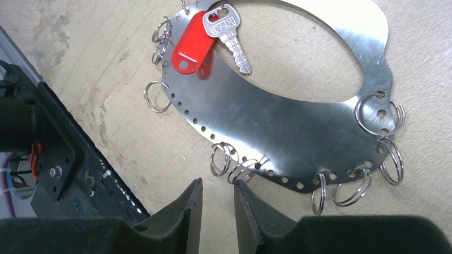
- How close are the fingertips to the silver key near <221, 28>, distance-wise in mm?
- 114 millimeters.
- Could you work out how far sideways the hand needs to shift to line up with the red-tagged key near <194, 44> in mm?
- 15 millimeters to the left.
- From where this photo was taken, how far away is the red-tagged key near <194, 44> in mm?
- 168 millimeters.
